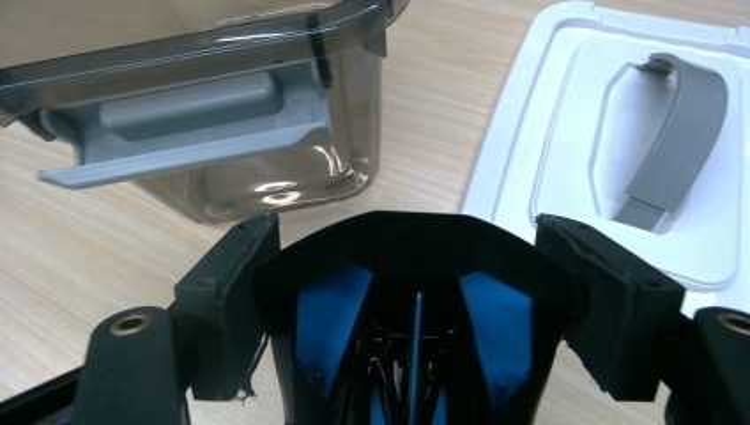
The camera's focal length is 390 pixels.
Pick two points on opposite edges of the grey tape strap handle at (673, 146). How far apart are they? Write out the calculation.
Real size ≈ 8.3 cm
Edge pixels: (662, 214), (688, 62)
Size in the image = √((688 − 662)² + (214 − 62)²) = 154 px
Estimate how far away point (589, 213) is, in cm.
21.5
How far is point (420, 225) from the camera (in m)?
0.070
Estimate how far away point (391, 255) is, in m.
0.071
